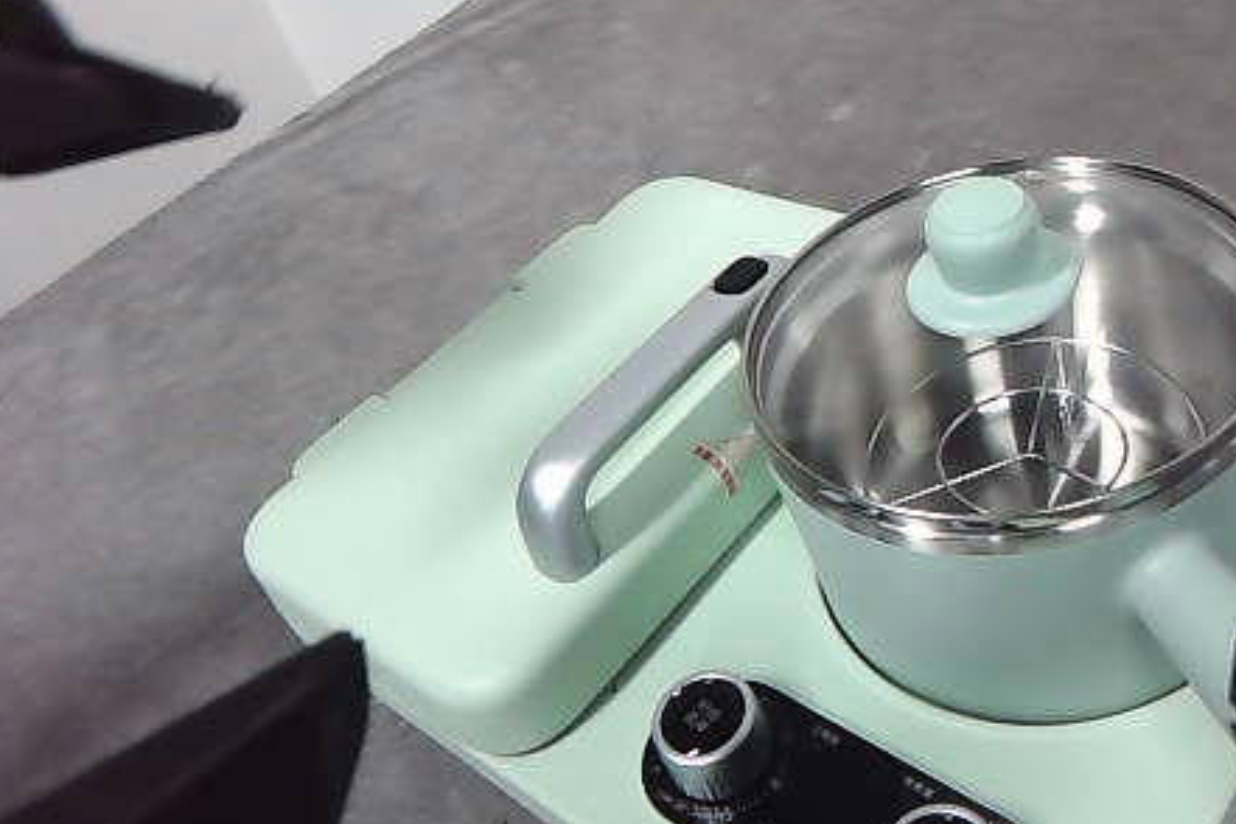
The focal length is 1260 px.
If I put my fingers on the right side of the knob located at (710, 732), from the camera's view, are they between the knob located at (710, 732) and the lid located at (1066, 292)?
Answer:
yes
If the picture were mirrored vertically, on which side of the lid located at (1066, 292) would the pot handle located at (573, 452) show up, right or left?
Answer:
left
